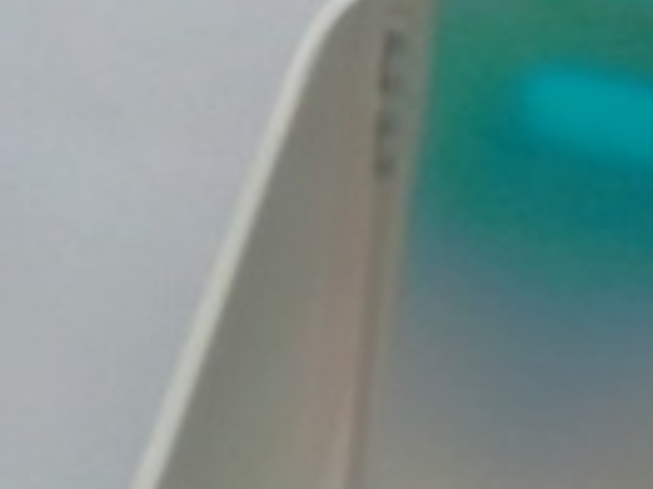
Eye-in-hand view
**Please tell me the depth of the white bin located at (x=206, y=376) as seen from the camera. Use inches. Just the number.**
5.5

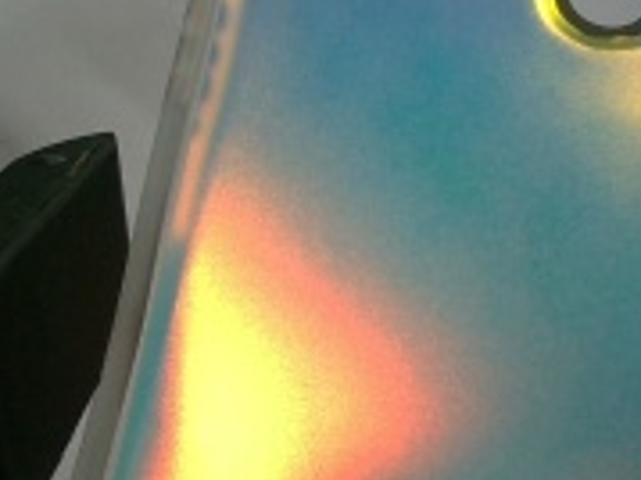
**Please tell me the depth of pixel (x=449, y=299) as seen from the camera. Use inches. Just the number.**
3.3

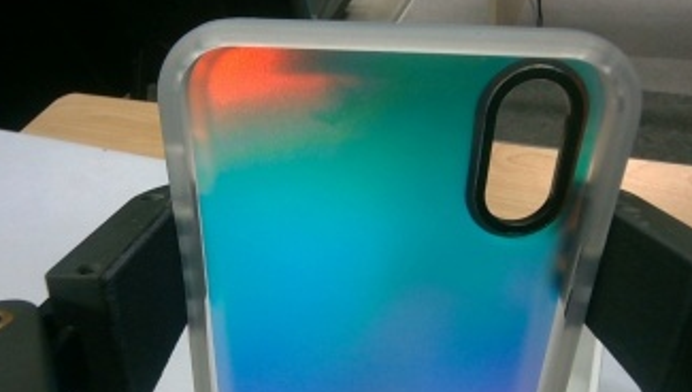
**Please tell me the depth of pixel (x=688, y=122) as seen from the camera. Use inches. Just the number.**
50.2

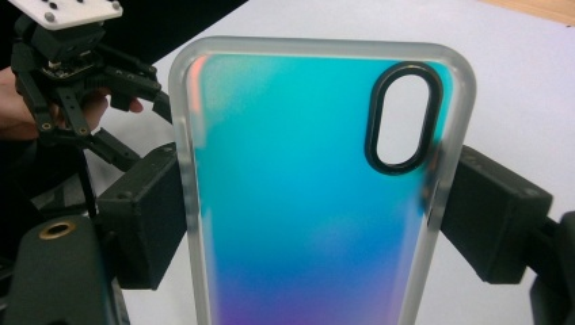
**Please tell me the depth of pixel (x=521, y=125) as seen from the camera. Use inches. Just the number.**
9.8

